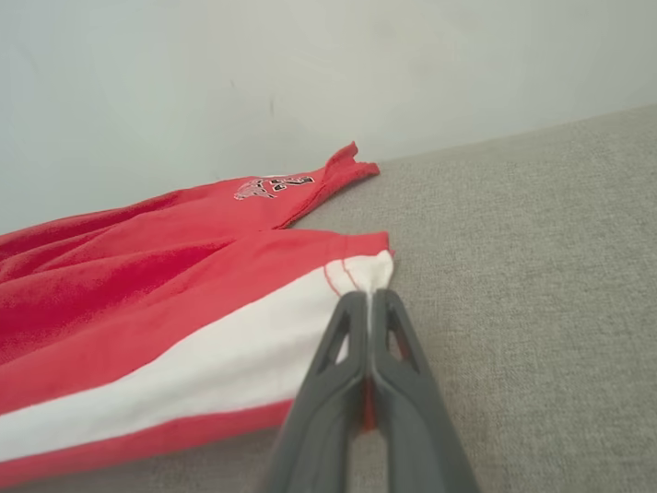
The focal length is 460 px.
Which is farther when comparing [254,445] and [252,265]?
[252,265]

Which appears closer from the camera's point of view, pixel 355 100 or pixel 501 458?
pixel 501 458

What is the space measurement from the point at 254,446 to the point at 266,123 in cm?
43.9

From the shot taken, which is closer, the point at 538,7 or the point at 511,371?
the point at 511,371

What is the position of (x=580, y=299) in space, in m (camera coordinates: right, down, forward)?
(0.088, 0.018, 0.148)

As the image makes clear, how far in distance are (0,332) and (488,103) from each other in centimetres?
43.5

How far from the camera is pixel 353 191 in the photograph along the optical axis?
26.8 cm

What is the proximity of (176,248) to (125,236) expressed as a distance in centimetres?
5.5

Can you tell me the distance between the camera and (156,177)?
63.4cm

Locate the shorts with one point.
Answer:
(98,312)

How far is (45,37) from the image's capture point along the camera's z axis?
0.536 m

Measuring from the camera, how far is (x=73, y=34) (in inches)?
20.71

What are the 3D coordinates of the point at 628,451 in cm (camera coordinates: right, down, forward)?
(8.1, 5.5, 10.8)

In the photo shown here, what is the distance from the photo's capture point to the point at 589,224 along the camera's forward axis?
6.84 inches

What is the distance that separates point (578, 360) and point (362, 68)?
1.318 ft

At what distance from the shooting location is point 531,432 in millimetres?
121

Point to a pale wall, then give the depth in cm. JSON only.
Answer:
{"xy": [255, 35], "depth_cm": 47.7}

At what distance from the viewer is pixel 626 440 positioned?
0.361ft

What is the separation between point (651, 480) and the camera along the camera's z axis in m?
0.101
